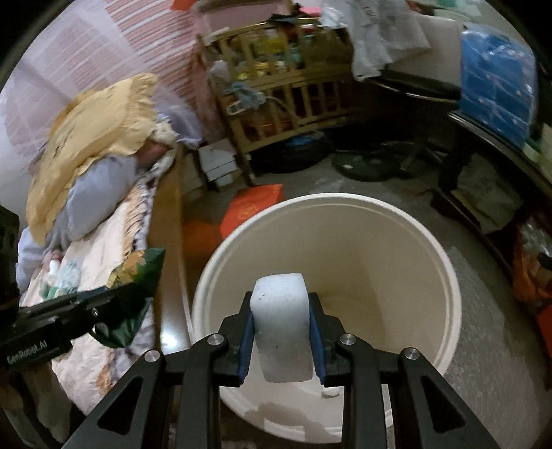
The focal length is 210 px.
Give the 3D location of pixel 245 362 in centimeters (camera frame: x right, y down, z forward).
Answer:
(-1.3, 4.7, 7.5)

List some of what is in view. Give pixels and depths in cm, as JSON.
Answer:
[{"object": "foam block", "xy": [281, 325], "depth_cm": 10.2}, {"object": "bucket", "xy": [445, 276], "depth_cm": 16.1}]

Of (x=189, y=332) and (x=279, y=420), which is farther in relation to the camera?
(x=189, y=332)

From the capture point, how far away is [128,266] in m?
0.122

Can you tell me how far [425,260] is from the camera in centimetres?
19.4

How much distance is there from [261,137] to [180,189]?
2.273 feet

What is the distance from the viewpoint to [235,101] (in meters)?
0.753

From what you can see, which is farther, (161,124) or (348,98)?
(348,98)

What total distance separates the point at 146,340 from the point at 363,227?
0.295m

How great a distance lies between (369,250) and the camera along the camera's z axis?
285 millimetres

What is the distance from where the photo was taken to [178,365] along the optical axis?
67 mm

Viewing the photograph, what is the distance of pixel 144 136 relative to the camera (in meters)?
0.376

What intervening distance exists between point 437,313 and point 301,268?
207 mm

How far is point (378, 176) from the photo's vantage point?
0.910 m

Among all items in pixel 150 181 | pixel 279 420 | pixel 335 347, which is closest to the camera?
pixel 335 347

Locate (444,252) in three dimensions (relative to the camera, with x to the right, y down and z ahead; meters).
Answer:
(0.173, 0.008, 0.171)

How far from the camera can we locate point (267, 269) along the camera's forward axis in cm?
28.7

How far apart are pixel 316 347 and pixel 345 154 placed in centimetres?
116.4
